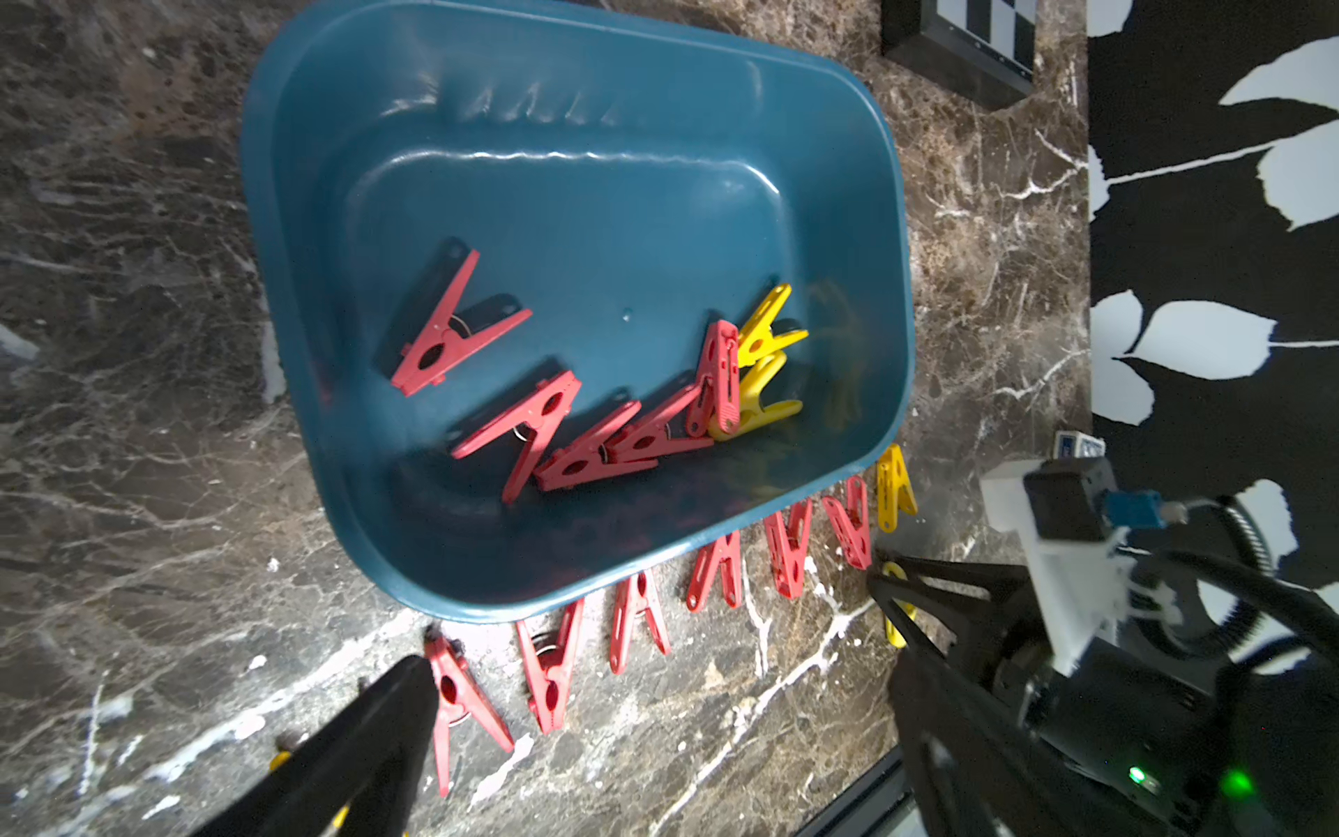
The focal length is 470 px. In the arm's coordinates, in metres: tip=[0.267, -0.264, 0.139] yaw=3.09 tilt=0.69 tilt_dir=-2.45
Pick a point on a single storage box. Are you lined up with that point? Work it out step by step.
Single storage box: pixel (581, 181)
Where the gripper would land, going straight down: (561, 579)
Gap right in the image ≈ 0.031 m
Gap up in the image ≈ 0.142 m
Image right, in the arm's axes = (cos(yaw), sin(yaw)) = (cos(3.09), sin(3.09)) = (-0.999, 0.052)
Image up, in the arm's axes = (-sin(yaw), cos(yaw)) = (-0.052, -0.999)
Move = gap right × image right + gap up × image up = 0.031 × (-0.999, 0.052) + 0.142 × (-0.052, -0.999) = (-0.038, -0.140) m
Goal = tip + move = (0.267, -0.264) + (-0.038, -0.140) = (0.229, -0.404) m
Distance to move = √((-0.038)² + (-0.140)²) = 0.145 m
Lined up (within 0.02 m)? 0.145 ≥ 0.02, so no
